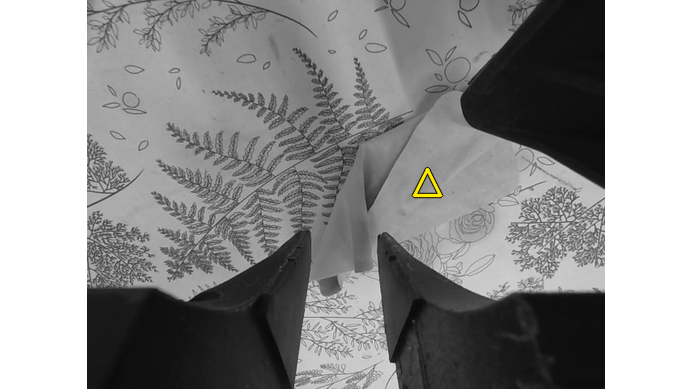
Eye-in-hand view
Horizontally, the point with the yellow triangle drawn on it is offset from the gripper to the right.
